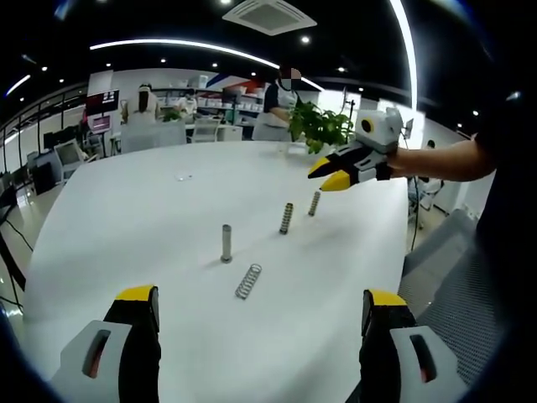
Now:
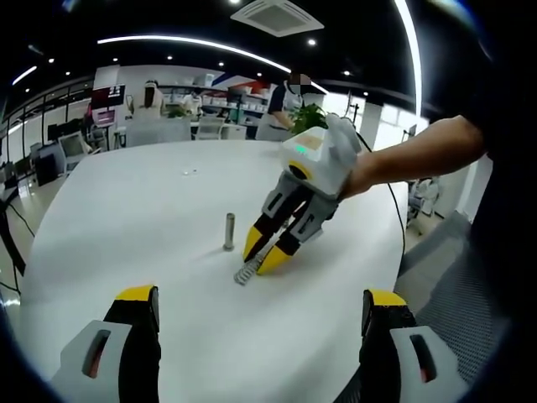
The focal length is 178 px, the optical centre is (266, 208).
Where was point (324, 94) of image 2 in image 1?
[319, 91]
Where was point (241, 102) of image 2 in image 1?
[236, 103]
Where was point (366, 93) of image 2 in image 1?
[361, 89]
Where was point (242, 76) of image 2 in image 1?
[236, 77]
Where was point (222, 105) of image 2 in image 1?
[218, 106]
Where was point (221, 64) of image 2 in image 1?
[214, 65]
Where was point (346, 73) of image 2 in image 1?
[341, 69]
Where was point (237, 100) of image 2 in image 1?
[232, 100]
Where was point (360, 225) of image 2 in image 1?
[360, 225]
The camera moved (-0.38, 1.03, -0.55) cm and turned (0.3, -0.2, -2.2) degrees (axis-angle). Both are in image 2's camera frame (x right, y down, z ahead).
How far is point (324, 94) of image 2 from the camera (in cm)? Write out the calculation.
Same point in image 1: (319, 91)
Lens distortion: too large to triangulate
Estimated depth ≈ 472.1 cm
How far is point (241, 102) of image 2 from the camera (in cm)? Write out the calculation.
Same point in image 1: (236, 103)
Lens distortion: too large to triangulate
Estimated depth ≈ 350.6 cm
